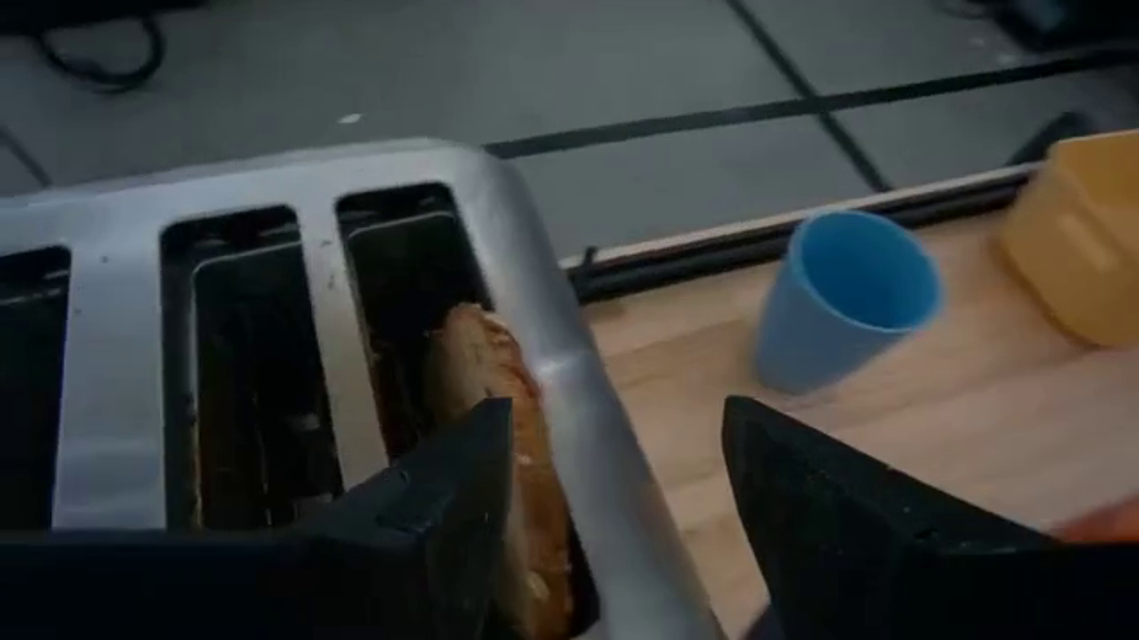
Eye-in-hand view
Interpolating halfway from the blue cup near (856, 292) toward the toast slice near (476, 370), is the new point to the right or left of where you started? Left
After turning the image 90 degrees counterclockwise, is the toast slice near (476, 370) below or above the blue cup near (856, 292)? Below
